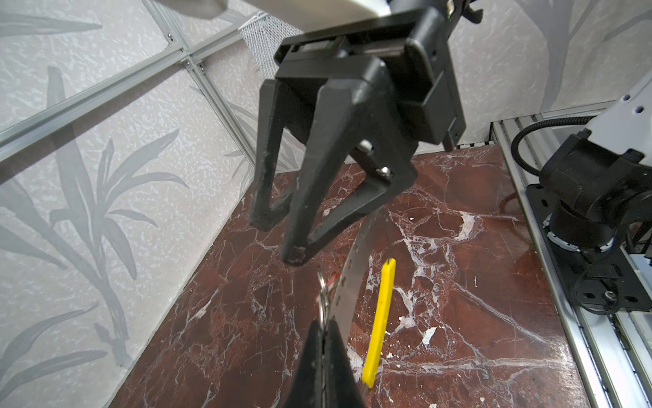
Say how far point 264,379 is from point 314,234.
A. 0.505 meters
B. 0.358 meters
B.
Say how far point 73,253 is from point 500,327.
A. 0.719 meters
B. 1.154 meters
A.
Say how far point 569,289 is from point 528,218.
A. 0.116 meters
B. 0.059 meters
A.
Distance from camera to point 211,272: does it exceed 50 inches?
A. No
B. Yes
A.
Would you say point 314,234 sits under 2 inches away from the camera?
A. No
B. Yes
A.
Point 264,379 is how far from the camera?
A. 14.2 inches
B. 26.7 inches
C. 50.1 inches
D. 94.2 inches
A.
